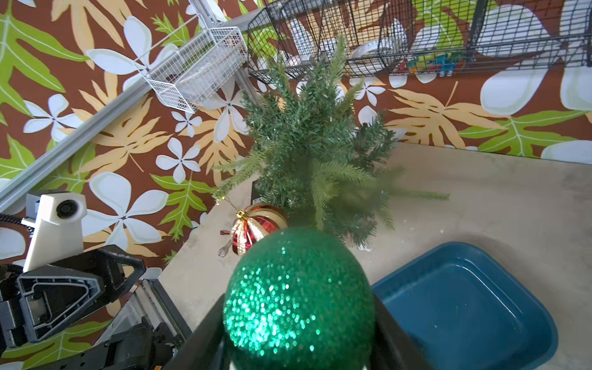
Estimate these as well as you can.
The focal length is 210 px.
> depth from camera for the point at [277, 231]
3.2 in
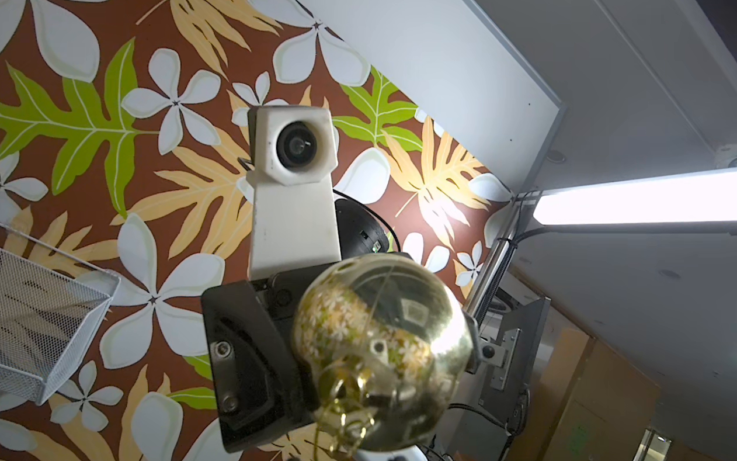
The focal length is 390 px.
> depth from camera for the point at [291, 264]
8.0 in
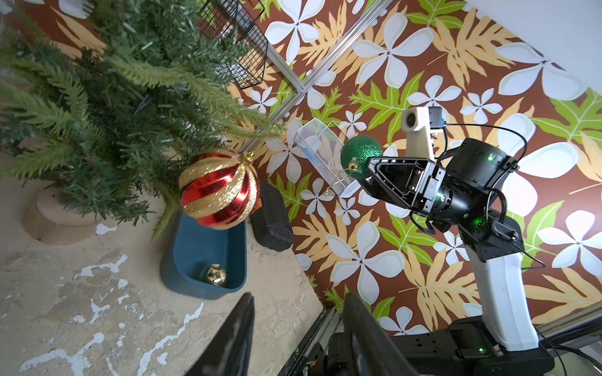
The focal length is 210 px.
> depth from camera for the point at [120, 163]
8.8 in
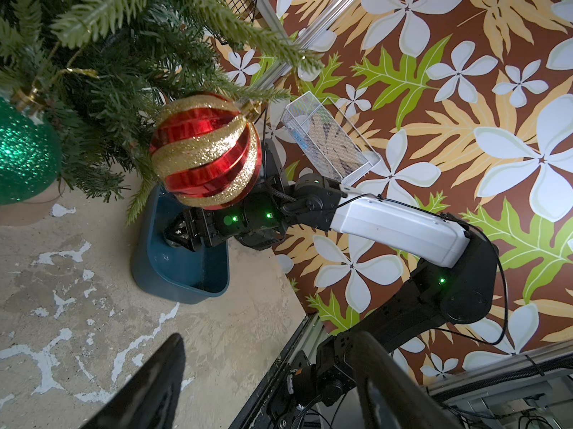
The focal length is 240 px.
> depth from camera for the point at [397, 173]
28.3 in
